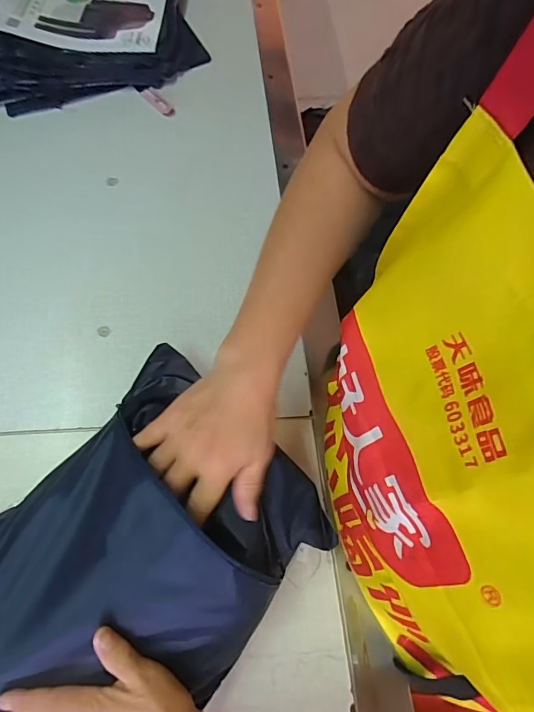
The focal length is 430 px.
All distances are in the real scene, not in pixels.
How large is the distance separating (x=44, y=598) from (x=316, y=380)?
0.362m

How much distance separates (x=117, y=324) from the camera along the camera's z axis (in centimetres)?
50.1

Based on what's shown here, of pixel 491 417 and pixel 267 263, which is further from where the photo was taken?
pixel 267 263

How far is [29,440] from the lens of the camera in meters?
0.431

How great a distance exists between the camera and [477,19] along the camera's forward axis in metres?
0.217

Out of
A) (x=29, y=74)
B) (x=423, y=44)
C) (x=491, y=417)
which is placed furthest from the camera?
(x=29, y=74)

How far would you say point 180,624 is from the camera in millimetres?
311

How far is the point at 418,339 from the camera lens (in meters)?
0.236

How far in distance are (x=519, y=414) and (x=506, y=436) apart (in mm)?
11

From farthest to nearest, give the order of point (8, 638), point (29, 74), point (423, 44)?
point (29, 74)
point (8, 638)
point (423, 44)

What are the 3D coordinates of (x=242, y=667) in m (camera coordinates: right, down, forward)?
(-0.025, 0.281, 0.372)

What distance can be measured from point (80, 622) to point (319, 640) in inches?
8.50

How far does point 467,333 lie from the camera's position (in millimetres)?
218

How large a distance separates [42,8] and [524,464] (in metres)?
0.922

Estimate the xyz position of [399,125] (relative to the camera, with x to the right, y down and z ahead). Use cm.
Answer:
(7.6, -13.7, 27.0)

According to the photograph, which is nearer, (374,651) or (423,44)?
(423,44)

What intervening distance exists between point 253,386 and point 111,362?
0.783ft

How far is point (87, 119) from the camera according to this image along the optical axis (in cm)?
64.3

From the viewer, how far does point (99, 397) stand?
46.3 cm

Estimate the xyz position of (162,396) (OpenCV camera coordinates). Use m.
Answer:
(-0.096, 0.037, 0.369)

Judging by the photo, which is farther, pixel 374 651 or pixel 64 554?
pixel 374 651

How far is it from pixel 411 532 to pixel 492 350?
10.8cm

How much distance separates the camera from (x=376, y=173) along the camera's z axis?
0.316m
